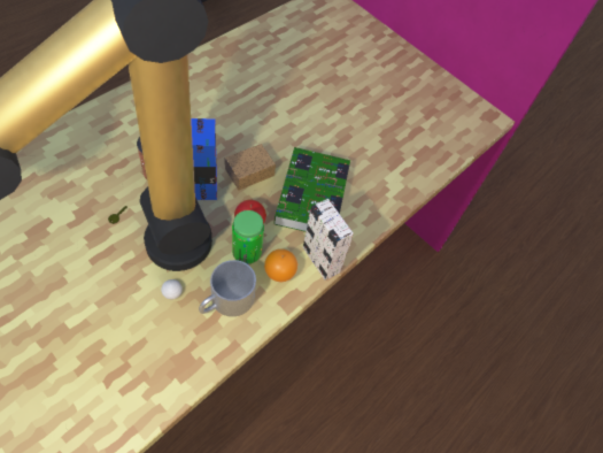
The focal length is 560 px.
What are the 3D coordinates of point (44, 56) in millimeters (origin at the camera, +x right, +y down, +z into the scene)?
(-315, -208, 708)

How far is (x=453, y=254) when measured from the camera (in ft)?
7.072

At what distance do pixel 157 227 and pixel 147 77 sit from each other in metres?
0.375

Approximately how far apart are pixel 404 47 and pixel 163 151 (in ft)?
3.255

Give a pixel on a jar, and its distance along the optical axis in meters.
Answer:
(247, 237), 1.120 meters

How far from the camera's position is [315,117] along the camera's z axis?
1456 mm

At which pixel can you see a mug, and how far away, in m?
[231, 286], 1.182 m

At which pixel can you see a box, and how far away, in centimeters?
[326, 239], 111.1 centimeters

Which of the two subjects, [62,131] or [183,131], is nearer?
[183,131]

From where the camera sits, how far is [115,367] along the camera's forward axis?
3.543ft

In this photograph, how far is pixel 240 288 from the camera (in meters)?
1.183

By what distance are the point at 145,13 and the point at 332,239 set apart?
0.561 metres

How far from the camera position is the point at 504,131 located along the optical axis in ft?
4.950

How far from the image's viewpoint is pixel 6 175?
0.776 metres

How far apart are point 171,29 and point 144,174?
2.090 ft

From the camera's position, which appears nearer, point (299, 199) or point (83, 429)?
point (83, 429)

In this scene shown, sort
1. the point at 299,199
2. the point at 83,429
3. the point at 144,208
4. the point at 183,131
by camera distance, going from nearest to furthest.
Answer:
the point at 183,131
the point at 83,429
the point at 144,208
the point at 299,199

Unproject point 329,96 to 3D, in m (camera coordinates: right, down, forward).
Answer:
(0.075, -0.350, 1.503)

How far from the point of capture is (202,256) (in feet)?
3.906

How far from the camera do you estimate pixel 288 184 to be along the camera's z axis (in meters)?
1.293
